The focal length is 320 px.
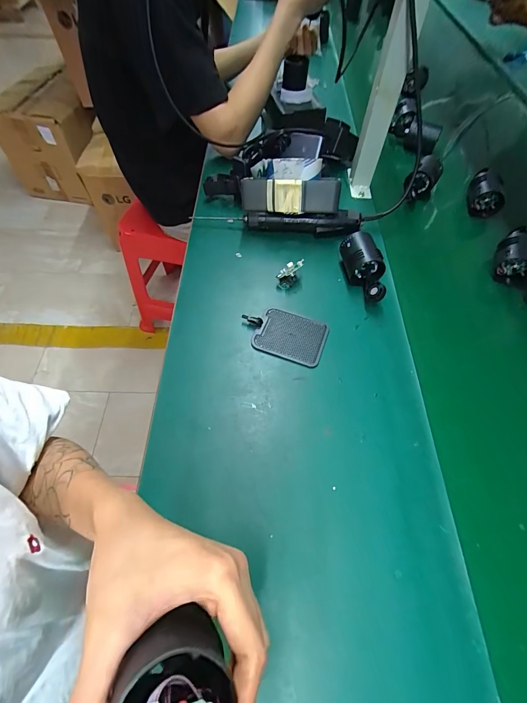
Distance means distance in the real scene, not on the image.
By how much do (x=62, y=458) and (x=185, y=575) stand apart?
0.653 ft

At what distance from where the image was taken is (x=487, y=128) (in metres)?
1.31

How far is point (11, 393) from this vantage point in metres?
0.30

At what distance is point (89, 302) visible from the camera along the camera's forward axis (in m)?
1.44

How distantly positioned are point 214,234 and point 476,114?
1459 mm

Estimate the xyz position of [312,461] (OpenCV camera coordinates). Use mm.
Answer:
(57, 129, 377)

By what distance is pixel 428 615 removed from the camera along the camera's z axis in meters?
0.30

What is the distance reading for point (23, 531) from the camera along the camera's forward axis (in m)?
0.23

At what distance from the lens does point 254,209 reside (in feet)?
1.78

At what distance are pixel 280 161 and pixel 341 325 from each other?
0.914 ft

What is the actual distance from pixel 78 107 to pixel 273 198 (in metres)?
1.75

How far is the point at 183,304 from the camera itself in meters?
0.49

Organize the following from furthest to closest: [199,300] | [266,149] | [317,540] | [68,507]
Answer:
[266,149] > [199,300] > [317,540] > [68,507]

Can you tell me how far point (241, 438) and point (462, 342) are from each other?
1.715 feet

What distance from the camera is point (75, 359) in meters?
1.34

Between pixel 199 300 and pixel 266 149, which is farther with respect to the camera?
pixel 266 149

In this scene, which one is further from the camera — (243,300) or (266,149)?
(266,149)

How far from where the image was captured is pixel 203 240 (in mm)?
569

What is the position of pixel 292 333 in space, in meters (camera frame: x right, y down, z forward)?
(0.043, -0.026, 0.467)

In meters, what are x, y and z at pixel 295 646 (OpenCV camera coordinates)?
(0.029, 0.267, 0.291)

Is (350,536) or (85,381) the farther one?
(85,381)

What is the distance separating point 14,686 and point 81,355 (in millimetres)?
1301

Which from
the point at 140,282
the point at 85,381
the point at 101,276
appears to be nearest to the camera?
the point at 140,282
